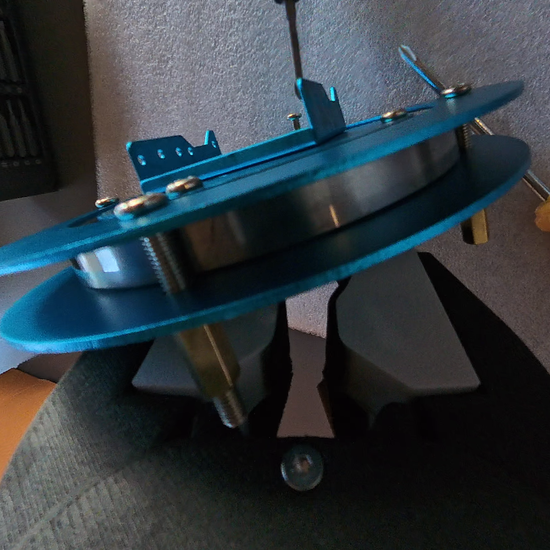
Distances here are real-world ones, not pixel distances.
What is the direct line distance between point (29, 397) and point (370, 119)?
about 12 centimetres

Say the depth of point (541, 298).
about 13 centimetres

What distance is point (370, 119) from the camera at?
about 12 centimetres

Can you measure point (276, 50) to point (535, 399)?
about 14 centimetres

